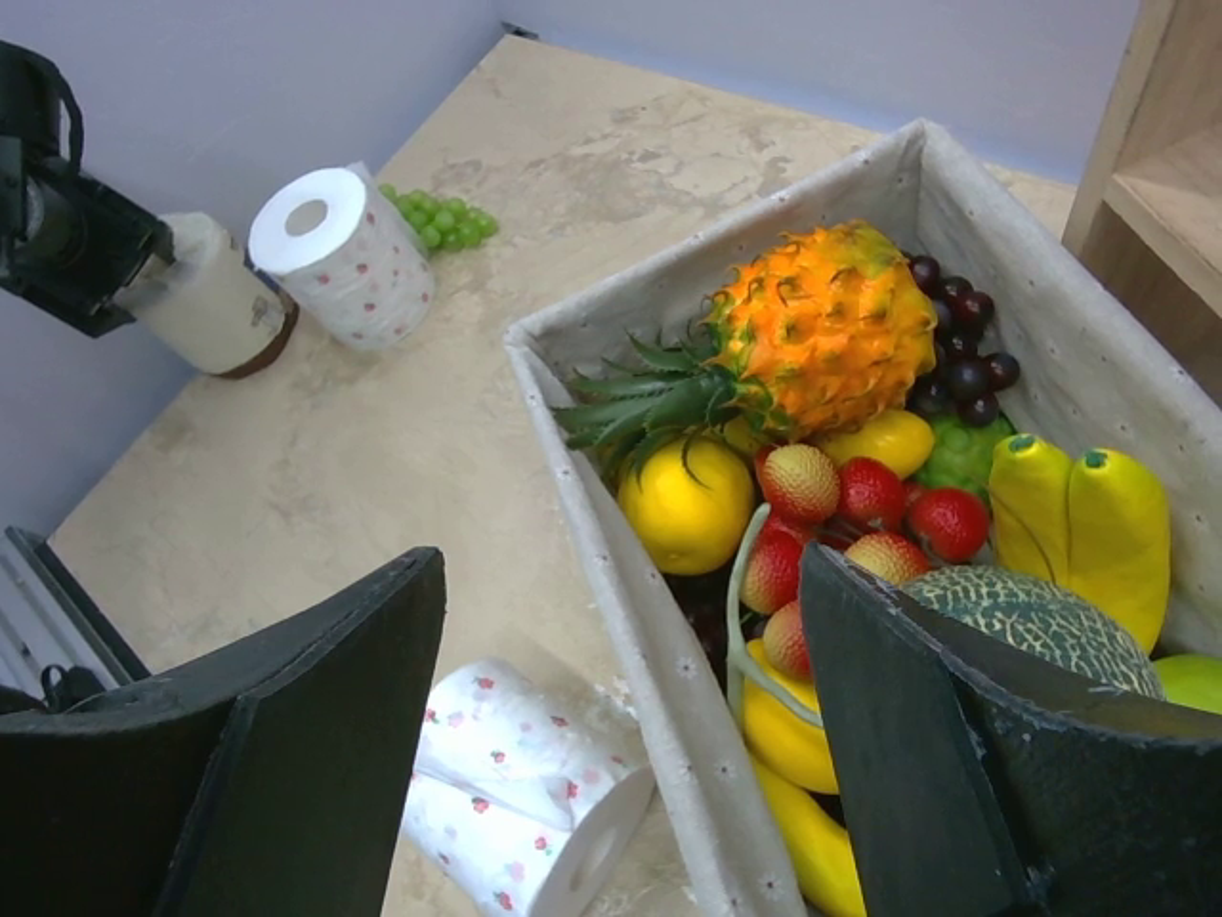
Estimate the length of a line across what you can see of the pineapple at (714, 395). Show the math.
Real span ≈ 17.5 cm
Edge pixels: (604, 460), (911, 281)
Span in the image = √((911 − 604)² + (460 − 281)²) = 355 px
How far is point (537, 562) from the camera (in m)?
0.541
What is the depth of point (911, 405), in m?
0.407
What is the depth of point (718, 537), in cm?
40.2
